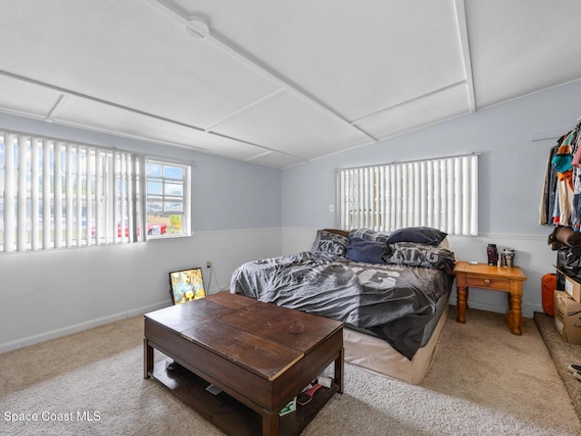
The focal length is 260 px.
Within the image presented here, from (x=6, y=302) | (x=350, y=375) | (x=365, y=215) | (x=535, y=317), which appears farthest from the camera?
(x=365, y=215)

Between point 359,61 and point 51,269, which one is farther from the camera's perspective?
point 51,269

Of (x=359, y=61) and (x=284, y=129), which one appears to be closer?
(x=359, y=61)

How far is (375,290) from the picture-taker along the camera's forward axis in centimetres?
205

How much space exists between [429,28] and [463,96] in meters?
1.42

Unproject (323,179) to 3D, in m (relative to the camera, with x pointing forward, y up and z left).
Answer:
(4.63, 0.69, -0.58)

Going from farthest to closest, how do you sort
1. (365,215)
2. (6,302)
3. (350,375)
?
(365,215)
(6,302)
(350,375)

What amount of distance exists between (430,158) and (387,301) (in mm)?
2440

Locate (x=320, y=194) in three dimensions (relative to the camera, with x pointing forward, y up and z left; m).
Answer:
(4.66, 0.42, -0.53)

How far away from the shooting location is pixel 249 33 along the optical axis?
64.8 inches

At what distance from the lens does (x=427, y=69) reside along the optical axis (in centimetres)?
227

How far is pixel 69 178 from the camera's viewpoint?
2.68m

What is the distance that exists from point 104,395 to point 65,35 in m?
2.30

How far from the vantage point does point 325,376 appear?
6.32ft

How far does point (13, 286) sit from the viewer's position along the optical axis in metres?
2.38

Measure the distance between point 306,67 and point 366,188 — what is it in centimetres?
244

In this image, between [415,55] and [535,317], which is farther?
[535,317]

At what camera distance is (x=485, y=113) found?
10.6 ft

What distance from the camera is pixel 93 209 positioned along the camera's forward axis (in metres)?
2.85

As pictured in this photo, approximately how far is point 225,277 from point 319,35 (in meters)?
3.54

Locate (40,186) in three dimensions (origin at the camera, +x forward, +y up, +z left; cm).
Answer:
(251, 31, 243)

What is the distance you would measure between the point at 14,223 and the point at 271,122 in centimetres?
266

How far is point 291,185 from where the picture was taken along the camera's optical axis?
5114 millimetres
